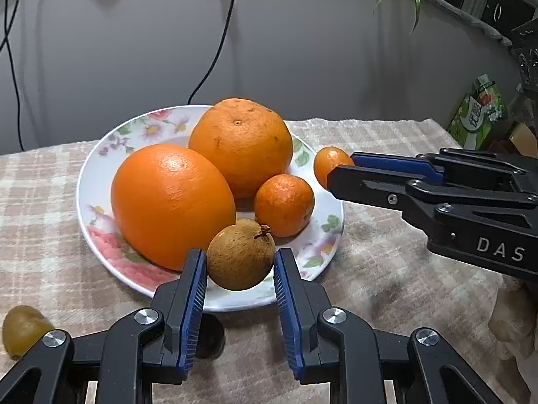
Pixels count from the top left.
Prompt: Give the depth of the brown longan near [240, 257] relative to the camera. Spell it out.
Response: one hundred eleven millimetres

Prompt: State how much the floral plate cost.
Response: I can't tell what the plate cost from this photo.

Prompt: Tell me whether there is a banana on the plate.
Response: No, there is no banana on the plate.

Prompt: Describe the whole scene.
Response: A white plate with a floral pattern holds orange citrus fruits on a checked cloth in front of a grey wall. In the foreground, a black gripper with blue-lined jaws is around a small round brown fruit, while another gripper at the right holds a small orange fruit. A greenish-brown fruit and a dark round object lie on the cloth near the front.

